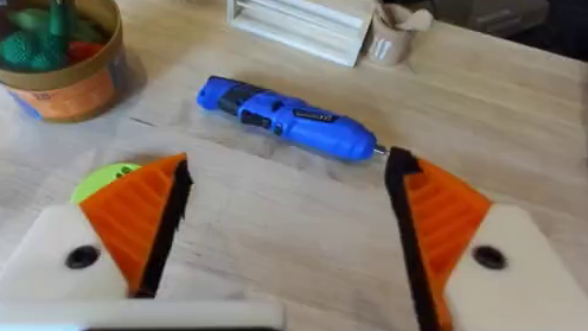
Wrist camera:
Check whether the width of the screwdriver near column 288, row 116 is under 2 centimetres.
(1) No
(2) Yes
1
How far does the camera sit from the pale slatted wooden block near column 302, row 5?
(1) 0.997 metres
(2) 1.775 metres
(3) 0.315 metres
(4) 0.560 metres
4
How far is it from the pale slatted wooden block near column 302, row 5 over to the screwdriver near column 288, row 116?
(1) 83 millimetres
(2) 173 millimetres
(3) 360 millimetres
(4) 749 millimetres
2
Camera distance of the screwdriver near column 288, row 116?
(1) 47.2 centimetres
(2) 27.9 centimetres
1
